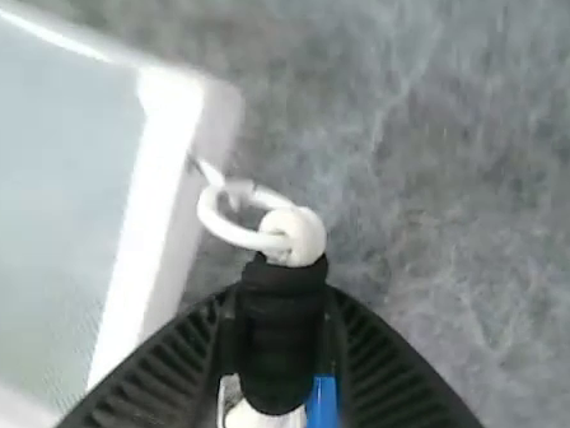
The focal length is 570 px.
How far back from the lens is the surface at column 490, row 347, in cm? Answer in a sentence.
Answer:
The camera sees the surface at column 490, row 347 at a depth of 18.2 cm.
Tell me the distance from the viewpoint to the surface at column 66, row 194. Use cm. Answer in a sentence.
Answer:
The range from the camera to the surface at column 66, row 194 is 19.2 cm.
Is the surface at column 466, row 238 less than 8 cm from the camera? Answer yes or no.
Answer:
no
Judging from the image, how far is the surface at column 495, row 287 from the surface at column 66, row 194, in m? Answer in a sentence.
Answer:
The segment joining the surface at column 495, row 287 and the surface at column 66, row 194 has a length of 0.142 m.
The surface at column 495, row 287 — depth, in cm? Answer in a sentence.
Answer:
From the lens, the surface at column 495, row 287 is about 18.0 cm away.
